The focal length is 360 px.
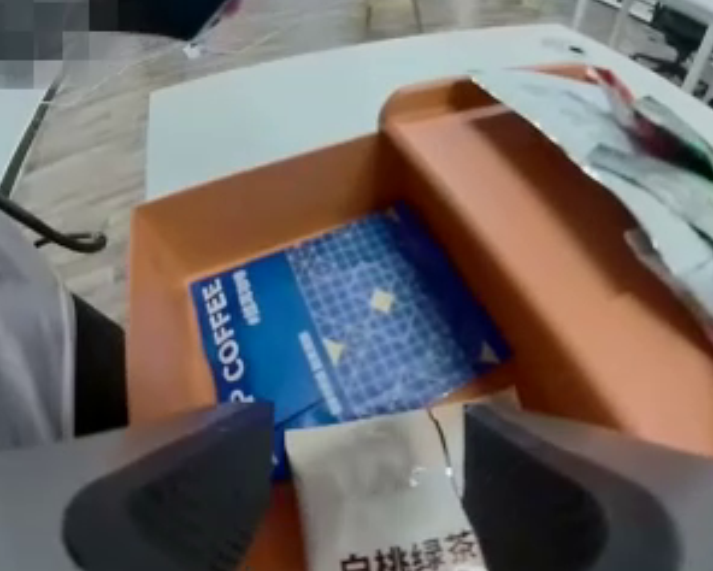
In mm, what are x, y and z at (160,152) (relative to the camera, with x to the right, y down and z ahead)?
(-159, -102, 259)

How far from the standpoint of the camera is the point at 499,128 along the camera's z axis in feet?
0.47

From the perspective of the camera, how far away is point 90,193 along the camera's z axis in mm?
1335

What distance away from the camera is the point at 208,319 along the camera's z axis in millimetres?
164

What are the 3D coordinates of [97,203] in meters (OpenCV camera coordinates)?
(-1.079, -0.308, 1.305)

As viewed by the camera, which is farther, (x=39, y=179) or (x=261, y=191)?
(x=39, y=179)

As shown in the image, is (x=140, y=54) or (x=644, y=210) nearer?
(x=644, y=210)

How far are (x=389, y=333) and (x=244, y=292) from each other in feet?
0.23

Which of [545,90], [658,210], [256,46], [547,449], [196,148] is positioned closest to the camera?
[547,449]

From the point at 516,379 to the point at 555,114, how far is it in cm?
10.7

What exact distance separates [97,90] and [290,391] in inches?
108.35

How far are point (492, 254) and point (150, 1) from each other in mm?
167

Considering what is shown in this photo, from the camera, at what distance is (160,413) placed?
111 millimetres

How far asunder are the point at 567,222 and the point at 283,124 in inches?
9.31

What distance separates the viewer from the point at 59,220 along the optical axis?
125.4 centimetres

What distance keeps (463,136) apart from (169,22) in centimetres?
13.9

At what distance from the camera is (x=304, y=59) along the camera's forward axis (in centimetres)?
34.9

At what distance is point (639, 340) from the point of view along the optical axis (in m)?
0.09

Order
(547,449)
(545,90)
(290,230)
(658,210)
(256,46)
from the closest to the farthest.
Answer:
(547,449) → (658,210) → (545,90) → (290,230) → (256,46)

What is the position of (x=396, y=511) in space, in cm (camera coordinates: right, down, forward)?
(1.4, 8.1, 12.2)

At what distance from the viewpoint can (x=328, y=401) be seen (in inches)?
5.65

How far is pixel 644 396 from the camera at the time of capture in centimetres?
8.0
